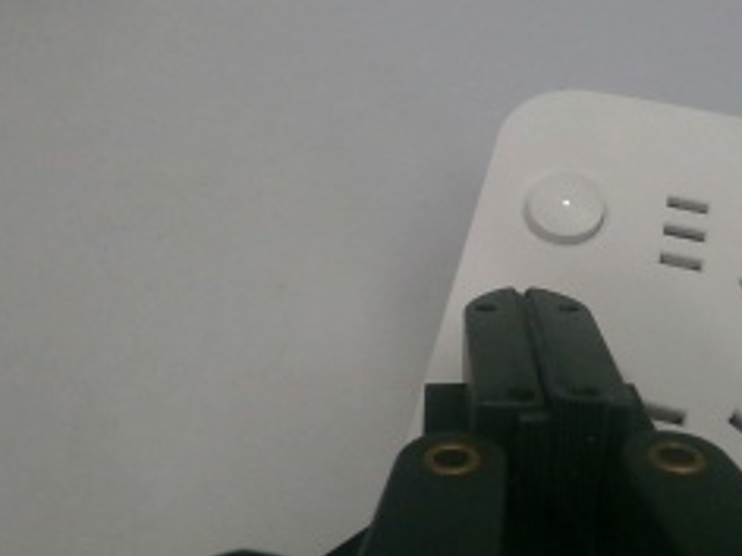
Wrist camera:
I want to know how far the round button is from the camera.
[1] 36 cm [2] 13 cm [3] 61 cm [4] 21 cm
[2] 13 cm
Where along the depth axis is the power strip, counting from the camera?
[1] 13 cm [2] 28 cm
[1] 13 cm
